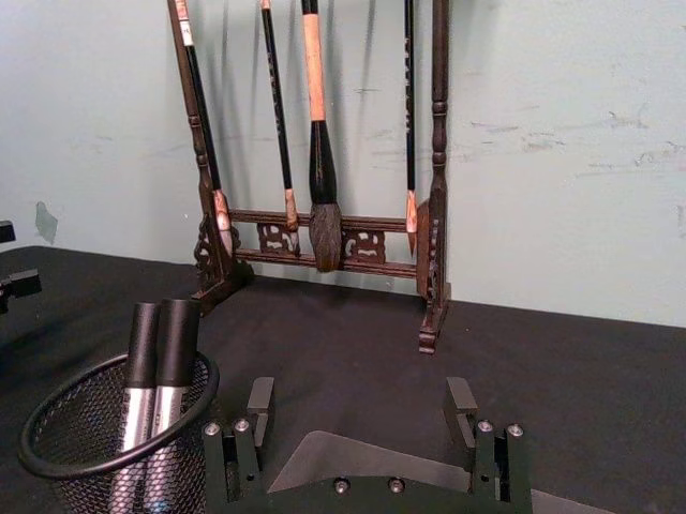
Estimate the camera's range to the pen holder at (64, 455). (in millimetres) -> Around 207mm.
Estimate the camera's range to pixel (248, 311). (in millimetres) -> Around 466mm.
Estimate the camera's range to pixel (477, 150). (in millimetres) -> Around 384mm.
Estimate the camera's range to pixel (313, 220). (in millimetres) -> Around 386mm.
